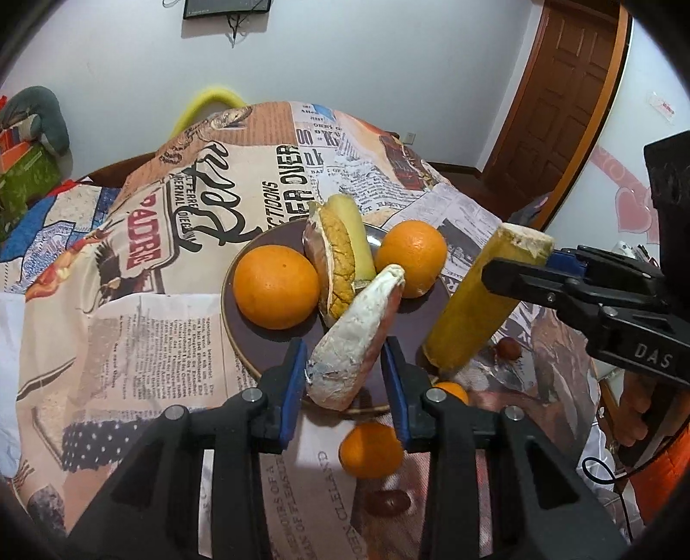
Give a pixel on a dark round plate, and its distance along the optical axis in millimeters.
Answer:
(276,344), 182 millimeters

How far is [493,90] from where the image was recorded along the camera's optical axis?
1466mm

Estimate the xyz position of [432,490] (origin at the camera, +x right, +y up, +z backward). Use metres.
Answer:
(0.020, -0.050, -0.045)

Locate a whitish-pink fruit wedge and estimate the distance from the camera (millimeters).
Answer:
(353,336), 104 millimeters

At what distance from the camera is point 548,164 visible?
1402 mm

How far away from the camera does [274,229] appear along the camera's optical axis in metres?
0.248

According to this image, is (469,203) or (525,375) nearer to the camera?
(525,375)

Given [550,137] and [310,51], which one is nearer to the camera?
[310,51]

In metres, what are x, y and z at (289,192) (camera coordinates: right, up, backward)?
(-0.078, 0.118, -0.348)

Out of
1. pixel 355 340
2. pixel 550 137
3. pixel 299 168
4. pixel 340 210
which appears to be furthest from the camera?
pixel 550 137

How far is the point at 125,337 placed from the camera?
0.477 ft

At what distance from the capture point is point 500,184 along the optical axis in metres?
1.873

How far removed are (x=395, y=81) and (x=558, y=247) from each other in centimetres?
131.7

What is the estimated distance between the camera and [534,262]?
0.367 ft

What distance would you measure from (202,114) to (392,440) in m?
1.457

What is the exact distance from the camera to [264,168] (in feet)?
1.258

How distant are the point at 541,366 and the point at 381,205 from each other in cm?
27.0

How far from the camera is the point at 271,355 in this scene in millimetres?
172

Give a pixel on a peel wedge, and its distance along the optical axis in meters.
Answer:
(339,266), 0.178 meters

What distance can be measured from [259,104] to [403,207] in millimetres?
425
